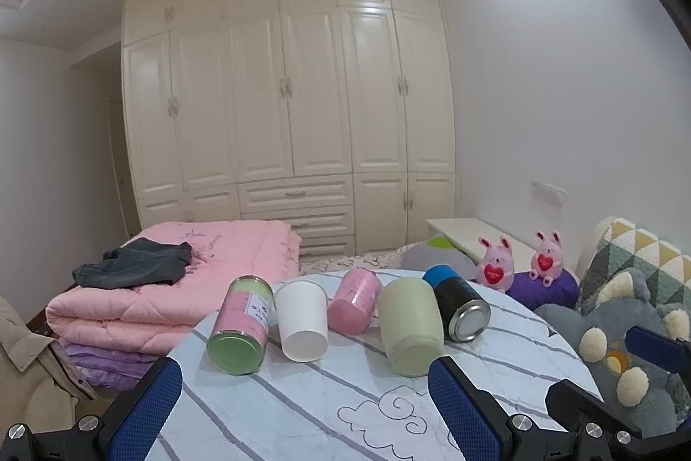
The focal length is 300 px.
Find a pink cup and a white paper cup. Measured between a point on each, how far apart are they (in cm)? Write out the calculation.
Pink cup: at (351, 309), depth ≈ 36.6 cm
White paper cup: at (299, 302), depth ≈ 35.6 cm
Difference across the image ≈ 6.4 cm
Depth difference = 36.6 - 35.6 = 1.0 cm
Distance = √(difference across the image² + depth difference²) = √(6.4² + 1.0²) = 6.5 cm
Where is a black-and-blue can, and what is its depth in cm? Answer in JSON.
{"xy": [464, 311], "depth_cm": 32.1}
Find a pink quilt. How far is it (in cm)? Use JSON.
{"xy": [149, 318], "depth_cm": 83.8}
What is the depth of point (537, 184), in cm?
109.2
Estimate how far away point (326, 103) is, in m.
1.746
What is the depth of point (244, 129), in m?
1.801
